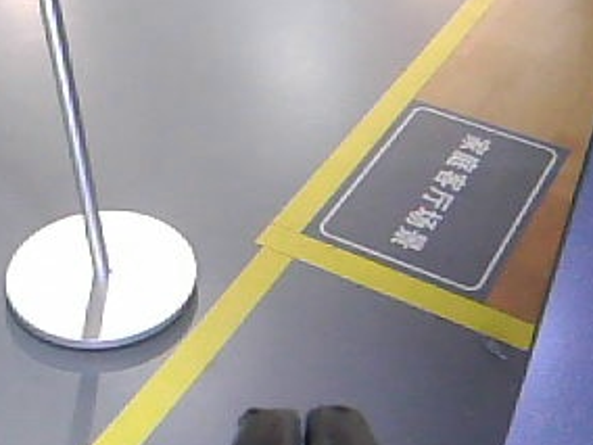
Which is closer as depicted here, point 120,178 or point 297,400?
point 297,400

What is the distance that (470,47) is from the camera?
2.036 m

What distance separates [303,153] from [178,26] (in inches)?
19.46

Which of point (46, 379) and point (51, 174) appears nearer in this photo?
point (46, 379)

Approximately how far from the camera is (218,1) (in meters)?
2.158

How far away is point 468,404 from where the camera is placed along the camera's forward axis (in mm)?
1352

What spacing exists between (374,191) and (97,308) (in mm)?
513

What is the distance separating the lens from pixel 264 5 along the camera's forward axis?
2.145m

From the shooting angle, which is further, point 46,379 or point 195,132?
point 195,132

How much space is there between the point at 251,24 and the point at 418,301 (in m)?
0.833

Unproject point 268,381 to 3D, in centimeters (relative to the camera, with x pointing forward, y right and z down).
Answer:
(137.7, -3.8, 21.4)

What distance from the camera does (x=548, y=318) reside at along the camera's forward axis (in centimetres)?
59.1

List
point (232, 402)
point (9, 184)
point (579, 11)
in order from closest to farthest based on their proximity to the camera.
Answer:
point (232, 402) < point (9, 184) < point (579, 11)

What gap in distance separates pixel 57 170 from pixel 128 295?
0.351 m

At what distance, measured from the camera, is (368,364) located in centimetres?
140.2

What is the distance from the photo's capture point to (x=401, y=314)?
147.7cm

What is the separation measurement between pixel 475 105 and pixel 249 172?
45.7cm

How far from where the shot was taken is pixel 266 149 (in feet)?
5.810

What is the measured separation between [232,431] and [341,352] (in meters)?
0.200

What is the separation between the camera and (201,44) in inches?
79.89

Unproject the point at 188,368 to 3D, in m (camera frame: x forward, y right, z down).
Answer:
(1.385, -0.145, 0.198)

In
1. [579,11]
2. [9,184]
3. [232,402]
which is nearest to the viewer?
[232,402]

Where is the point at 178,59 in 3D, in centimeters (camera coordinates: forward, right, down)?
(198.2, -22.8, -31.4)
